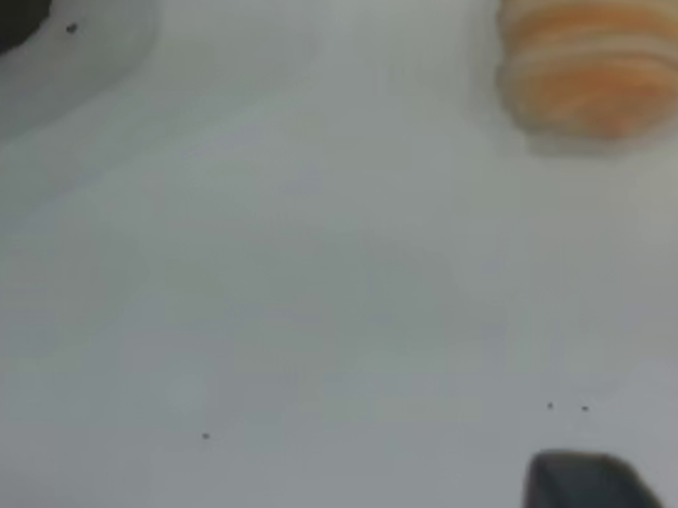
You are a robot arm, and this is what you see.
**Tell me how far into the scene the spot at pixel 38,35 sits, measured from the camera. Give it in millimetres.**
It's roughly 543 mm from the lens.

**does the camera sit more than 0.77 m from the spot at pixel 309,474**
No.

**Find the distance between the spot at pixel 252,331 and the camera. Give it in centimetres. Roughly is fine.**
Approximately 48 cm.

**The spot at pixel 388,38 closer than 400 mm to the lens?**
No.

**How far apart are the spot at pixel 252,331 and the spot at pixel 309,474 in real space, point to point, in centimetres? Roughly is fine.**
My estimate is 5 cm.

